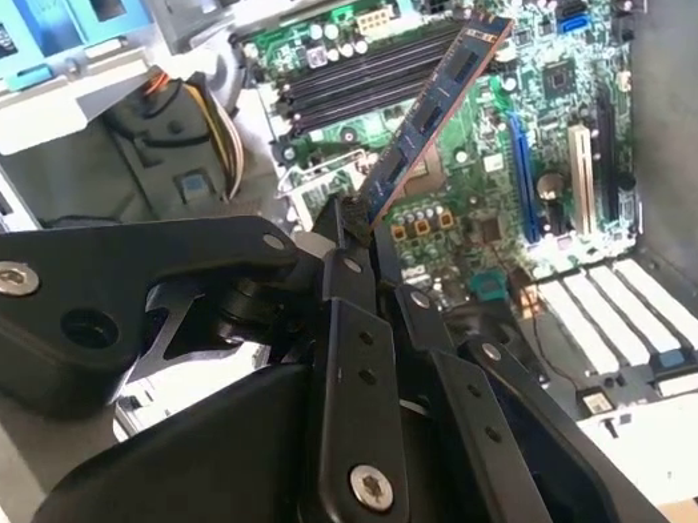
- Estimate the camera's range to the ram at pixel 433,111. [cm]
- Depth: 15.2 cm.
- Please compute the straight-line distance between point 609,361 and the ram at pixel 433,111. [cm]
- About 26.8 cm, straight-line.
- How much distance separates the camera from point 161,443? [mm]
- 62 mm, roughly.
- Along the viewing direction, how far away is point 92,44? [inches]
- I'd estimate 7.4 in.
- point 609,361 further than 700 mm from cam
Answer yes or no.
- No
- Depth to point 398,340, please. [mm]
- I'd estimate 109 mm.
